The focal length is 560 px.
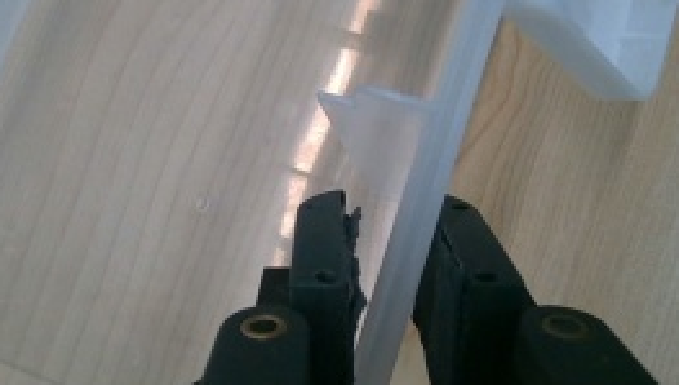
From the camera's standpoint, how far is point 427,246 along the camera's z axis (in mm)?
84

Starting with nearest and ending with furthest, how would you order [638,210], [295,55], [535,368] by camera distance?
[535,368], [638,210], [295,55]

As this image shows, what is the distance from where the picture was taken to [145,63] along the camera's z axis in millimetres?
199

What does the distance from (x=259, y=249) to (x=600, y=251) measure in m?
0.105

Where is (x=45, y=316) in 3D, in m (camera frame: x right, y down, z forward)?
(-0.100, 0.042, 0.187)

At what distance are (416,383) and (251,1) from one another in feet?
0.457

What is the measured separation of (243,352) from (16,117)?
0.178m

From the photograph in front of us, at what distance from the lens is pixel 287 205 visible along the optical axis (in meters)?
0.184

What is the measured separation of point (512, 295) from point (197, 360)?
13.0 cm

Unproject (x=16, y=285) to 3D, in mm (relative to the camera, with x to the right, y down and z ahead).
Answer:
(-112, 32, 190)

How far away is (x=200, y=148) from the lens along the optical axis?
191mm

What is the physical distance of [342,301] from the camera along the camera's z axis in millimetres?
78

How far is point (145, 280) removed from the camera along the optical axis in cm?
18.5

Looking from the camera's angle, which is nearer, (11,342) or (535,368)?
(535,368)

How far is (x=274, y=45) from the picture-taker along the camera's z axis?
7.63 inches

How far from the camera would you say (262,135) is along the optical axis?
189 millimetres

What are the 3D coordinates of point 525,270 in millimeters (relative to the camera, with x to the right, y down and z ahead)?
(56, 24, 170)

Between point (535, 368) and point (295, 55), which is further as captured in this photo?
point (295, 55)

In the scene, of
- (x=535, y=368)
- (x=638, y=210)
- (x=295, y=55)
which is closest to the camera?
(x=535, y=368)

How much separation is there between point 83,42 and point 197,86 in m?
0.048

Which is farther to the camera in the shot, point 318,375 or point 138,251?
point 138,251

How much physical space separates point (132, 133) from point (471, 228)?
0.466 feet

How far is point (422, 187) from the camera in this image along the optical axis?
8.5cm
